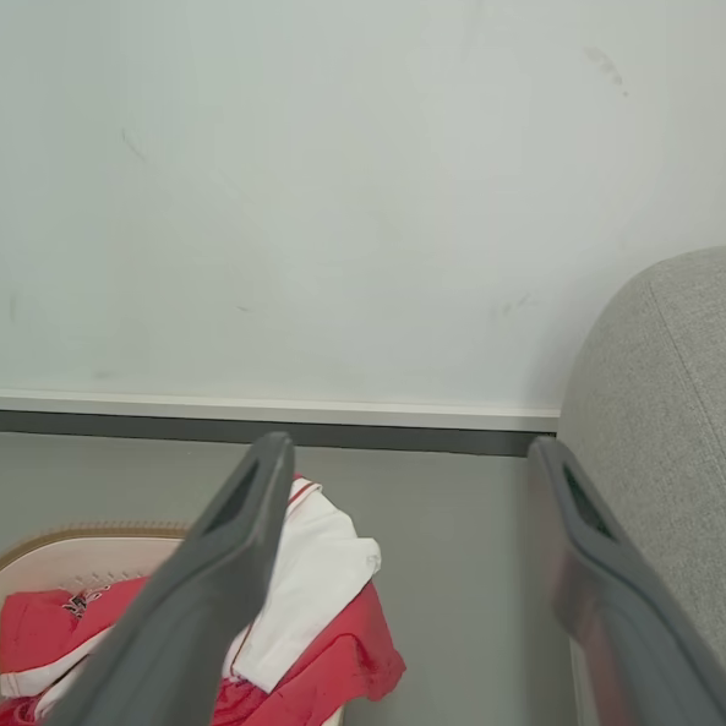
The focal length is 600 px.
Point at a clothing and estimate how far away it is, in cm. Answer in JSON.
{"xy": [329, 560], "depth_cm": 42.5}
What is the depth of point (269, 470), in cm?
9.5
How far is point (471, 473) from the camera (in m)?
0.74
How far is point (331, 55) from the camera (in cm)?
49.7
